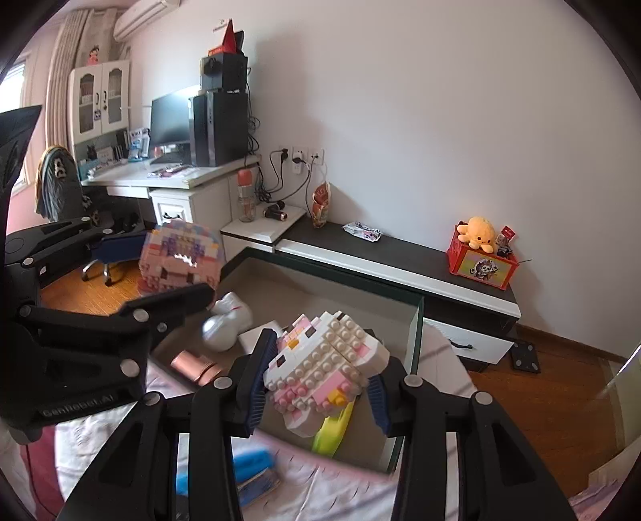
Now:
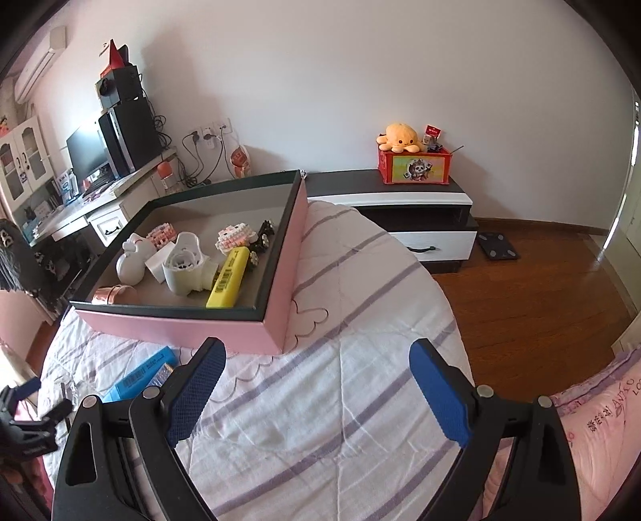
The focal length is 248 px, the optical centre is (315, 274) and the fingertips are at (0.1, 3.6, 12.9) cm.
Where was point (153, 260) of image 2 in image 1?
[250, 337]
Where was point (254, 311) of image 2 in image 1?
[384, 472]
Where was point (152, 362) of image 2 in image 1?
[248, 462]
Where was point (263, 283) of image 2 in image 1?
[397, 446]
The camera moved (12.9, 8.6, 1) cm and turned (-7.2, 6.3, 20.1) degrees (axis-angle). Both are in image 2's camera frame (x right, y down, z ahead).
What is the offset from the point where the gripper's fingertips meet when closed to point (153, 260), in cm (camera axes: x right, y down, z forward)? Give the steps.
Match in image 1: (250, 337)
Lens distortion: too large to triangulate
Depth ≈ 27.1 cm
Right of the camera ≈ -21.0 cm
Down from the camera ≈ -1.8 cm
From the fingertips = (right, down, depth) - fingertips = (-21.0, -1.8, 27.1) - (0.1, 3.6, 12.9) = (-21.1, -5.4, 14.2) cm
Is that point where the fingertips would close? no
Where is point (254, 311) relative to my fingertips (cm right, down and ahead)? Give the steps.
Match in image 1: (384, 472)
Lens distortion: too large to triangulate
Depth ≈ 15.8 cm
Right of the camera = (x - centre x) · depth / focal length = (254 - 315) · 15.8 / 248 = -3.9 cm
Down from the camera = (y - centre y) · depth / focal length = (311 - 274) · 15.8 / 248 = 2.4 cm
From the fingertips = (right, down, depth) - fingertips = (-3.9, 2.4, 15.8) - (0.1, 3.6, 12.9) = (-4.0, -1.2, 2.9) cm
Is that point where the fingertips would close? no
